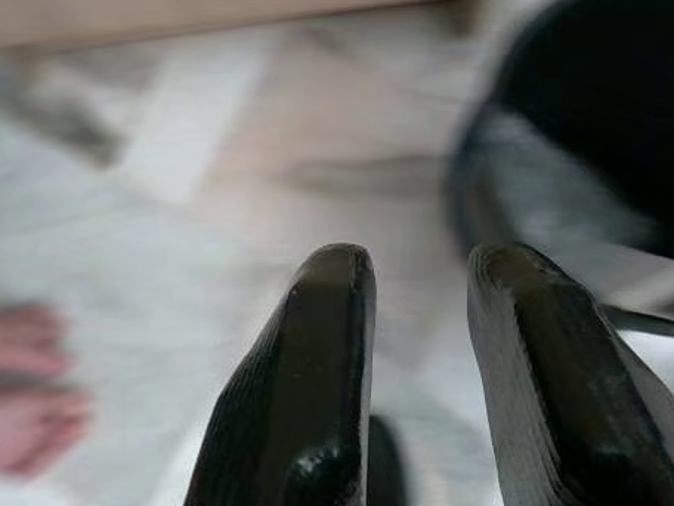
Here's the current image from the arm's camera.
**Question:** Am I right that the point at x=231, y=153 is closer to the camera than the point at x=444, y=490, or not?
[1] Yes [2] No
**Answer:** [2] No

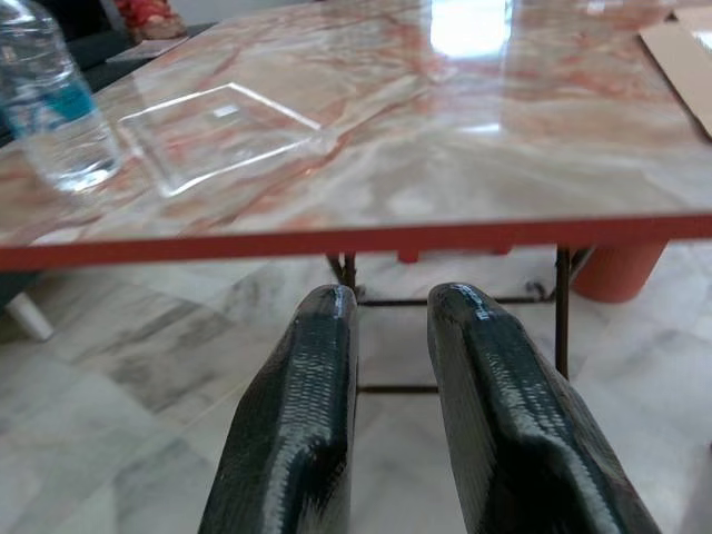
**Question:** Am I right that the point at x=562, y=147 is closer to the camera than the tabletop at pixel x=467, y=124, or not?
[1] No [2] Yes
**Answer:** [2] Yes

